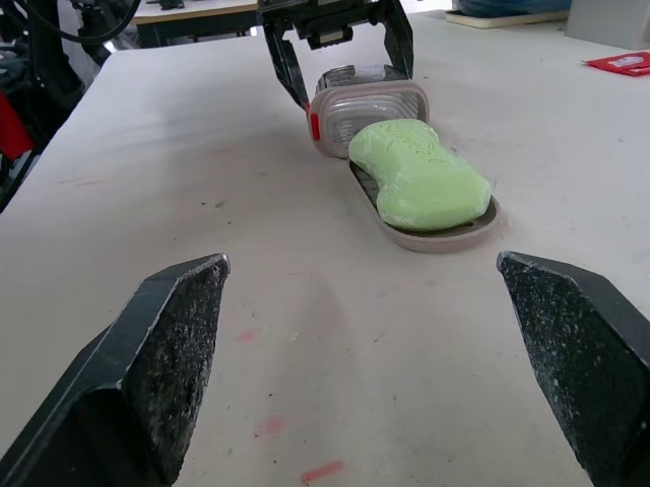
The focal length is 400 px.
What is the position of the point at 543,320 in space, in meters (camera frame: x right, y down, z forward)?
(0.046, 0.016, 0.083)

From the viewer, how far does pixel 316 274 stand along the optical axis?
0.16 meters

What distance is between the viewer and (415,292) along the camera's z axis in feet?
0.49

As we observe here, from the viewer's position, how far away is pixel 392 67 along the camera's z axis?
0.27 m

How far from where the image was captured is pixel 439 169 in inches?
6.62

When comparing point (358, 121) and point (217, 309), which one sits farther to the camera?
point (358, 121)

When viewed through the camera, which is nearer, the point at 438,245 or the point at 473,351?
the point at 473,351

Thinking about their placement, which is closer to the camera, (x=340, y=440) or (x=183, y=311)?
(x=183, y=311)

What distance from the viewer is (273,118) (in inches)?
13.23

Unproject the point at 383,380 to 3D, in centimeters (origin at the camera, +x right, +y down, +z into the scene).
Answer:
(1.7, 4.2, 11.9)

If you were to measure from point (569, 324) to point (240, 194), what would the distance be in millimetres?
183

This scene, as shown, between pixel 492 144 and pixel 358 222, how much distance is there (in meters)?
0.13

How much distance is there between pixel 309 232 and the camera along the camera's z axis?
0.19 m

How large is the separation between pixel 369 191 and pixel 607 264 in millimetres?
108

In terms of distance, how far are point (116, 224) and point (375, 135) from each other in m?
0.14

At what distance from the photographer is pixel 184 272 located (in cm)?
7.9

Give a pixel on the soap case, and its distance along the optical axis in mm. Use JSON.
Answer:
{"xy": [446, 235], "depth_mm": 167}

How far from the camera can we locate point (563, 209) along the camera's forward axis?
188 mm
